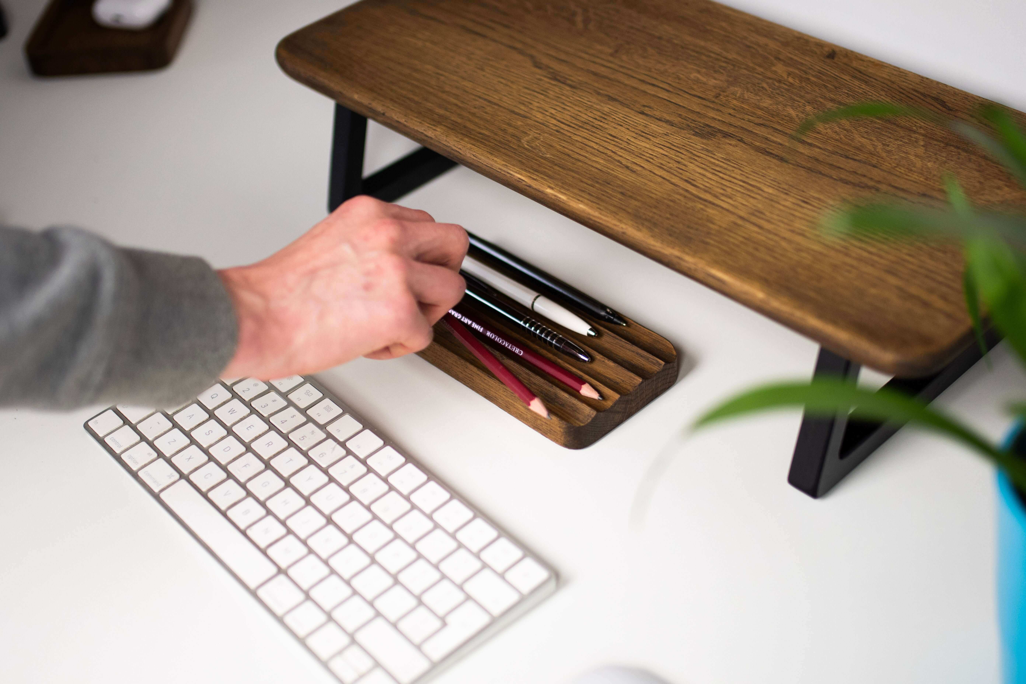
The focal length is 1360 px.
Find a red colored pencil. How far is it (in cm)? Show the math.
Position in the image: (527, 355)
Edge pixels: (449, 309), (600, 398)
Apparent size = sqrt((600 - 449)^2 + (398 - 309)^2) = 175 px
Physical size: about 10.9 cm
Distance from the camera = focal length * physical size / apparent size = 1360 * 10.9 / 175 = 84.7 cm
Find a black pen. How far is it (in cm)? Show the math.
Position in the image: (547, 280)
Edge pixels: (467, 233), (625, 323)
Apparent size = sqrt((625 - 467)^2 + (323 - 233)^2) = 182 px
Physical size: about 12.1 cm
Distance from the camera = focal length * physical size / apparent size = 1360 * 12.1 / 182 = 90.4 cm
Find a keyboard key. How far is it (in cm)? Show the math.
Position in the image: (218, 534)
Edge pixels: (159, 462), (265, 579)
Apparent size = sqrt((265 - 159)^2 + (579 - 462)^2) = 158 px
Physical size: about 9.0 cm
Distance from the camera = focal length * physical size / apparent size = 1360 * 9.0 / 158 = 77.5 cm
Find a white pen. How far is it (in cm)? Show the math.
Position in the image: (528, 297)
Edge pixels: (463, 261), (597, 335)
Apparent size = sqrt((597 - 463)^2 + (335 - 261)^2) = 153 px
Physical size: about 10.1 cm
Distance from the camera = focal length * physical size / apparent size = 1360 * 10.1 / 153 = 89.8 cm
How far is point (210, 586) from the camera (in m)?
0.759
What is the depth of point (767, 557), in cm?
76.7
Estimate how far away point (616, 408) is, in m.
0.829
